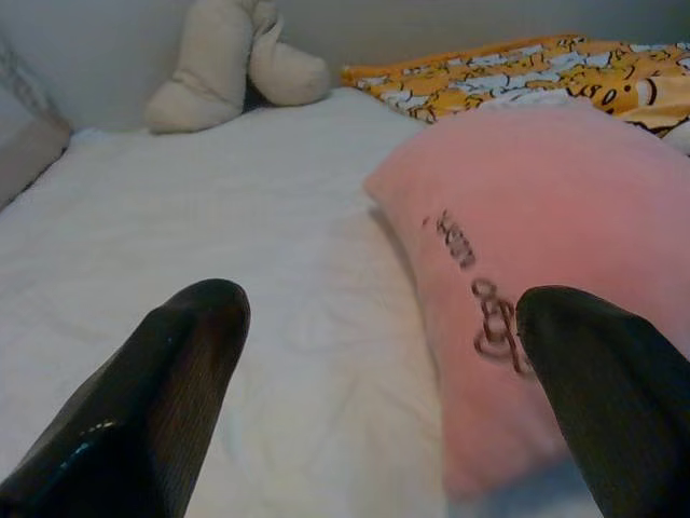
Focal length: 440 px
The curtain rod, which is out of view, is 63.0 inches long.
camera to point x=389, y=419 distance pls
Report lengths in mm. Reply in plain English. About 311 millimetres.
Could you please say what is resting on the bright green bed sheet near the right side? The sheet is white, not green; a pink cushion rests there
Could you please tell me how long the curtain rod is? The curtain rod is 63.0 inches long.
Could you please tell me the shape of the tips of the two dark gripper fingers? Rounded and tapered
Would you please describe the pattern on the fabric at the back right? It has white cartoon figures with dark outlines on a yellow-orange background.
